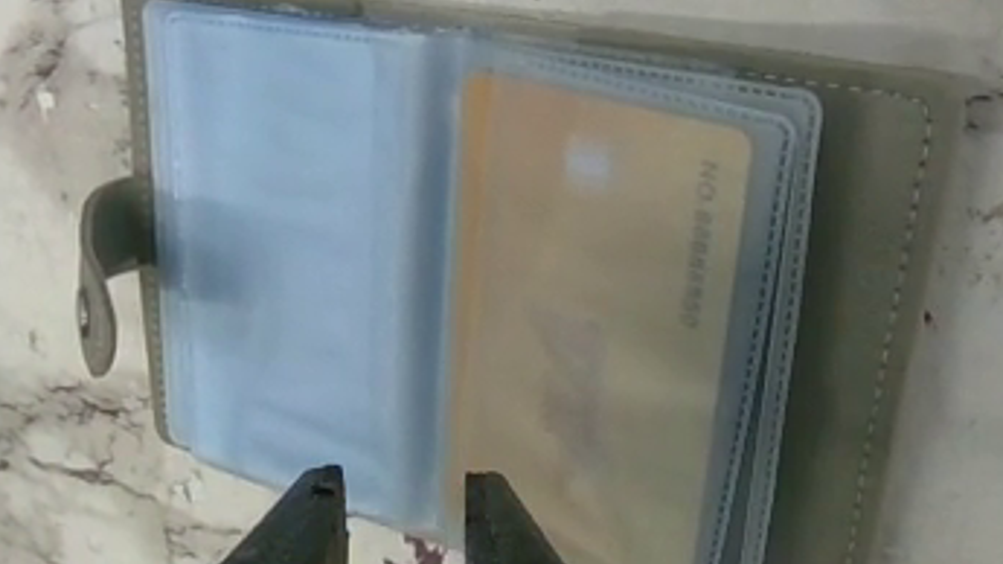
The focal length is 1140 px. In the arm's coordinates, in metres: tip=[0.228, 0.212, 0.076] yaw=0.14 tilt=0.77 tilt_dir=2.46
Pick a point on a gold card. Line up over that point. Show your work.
Gold card: at (597, 202)
Where the gripper would land: (585, 379)
Gap right in the picture ≈ 0.000 m
Gap up in the picture ≈ 0.029 m
Picture right, in the arm's axes = (cos(yaw), sin(yaw)) = (cos(0.14), sin(0.14)) = (0.990, 0.140)
Picture up, in the arm's axes = (-sin(yaw), cos(yaw)) = (-0.140, 0.990)
Move = gap right × picture right + gap up × picture up = 0.000 × (0.990, 0.140) + 0.029 × (-0.140, 0.990) = (-0.004, 0.029) m
Goal = tip + move = (0.228, 0.212) + (-0.004, 0.029) = (0.224, 0.241) m
Length of the move = √((-0.004)² + 0.029²) = 0.029 m
Already lined up (within 0.02 m)? 0.029 ≥ 0.02, so no
